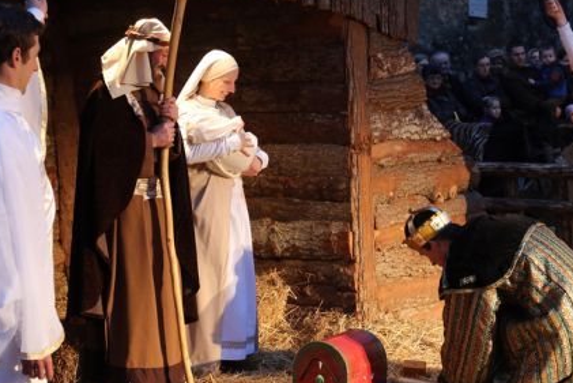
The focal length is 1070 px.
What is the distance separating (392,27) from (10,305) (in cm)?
451

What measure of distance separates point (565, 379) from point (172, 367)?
203 cm

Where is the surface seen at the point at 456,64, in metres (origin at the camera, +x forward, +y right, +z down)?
(18.45, 2.89, -2.16)

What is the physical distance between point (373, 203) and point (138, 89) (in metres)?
2.03

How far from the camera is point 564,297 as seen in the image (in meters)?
5.04

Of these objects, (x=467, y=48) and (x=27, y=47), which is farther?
(x=467, y=48)

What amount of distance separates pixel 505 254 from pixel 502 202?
4433 millimetres

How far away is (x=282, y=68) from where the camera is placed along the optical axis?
7.25 meters

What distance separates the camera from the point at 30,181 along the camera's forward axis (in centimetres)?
325

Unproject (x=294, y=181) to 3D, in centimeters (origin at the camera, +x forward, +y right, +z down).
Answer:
(726, 5, -6)

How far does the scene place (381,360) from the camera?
18.4ft

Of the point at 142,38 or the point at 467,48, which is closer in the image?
the point at 142,38

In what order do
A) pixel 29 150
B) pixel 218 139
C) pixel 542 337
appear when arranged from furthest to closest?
pixel 218 139, pixel 542 337, pixel 29 150

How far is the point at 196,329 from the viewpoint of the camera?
20.6ft

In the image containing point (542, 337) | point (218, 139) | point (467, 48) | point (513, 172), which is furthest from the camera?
point (467, 48)

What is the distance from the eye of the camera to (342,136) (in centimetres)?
705

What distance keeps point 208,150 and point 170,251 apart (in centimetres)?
94

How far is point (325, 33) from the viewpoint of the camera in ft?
22.9

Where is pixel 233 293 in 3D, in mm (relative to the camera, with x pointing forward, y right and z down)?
(6431, -318, 609)

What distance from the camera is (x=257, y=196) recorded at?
24.6ft

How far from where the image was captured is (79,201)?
568cm

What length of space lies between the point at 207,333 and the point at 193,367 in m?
0.21

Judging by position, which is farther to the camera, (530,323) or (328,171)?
(328,171)
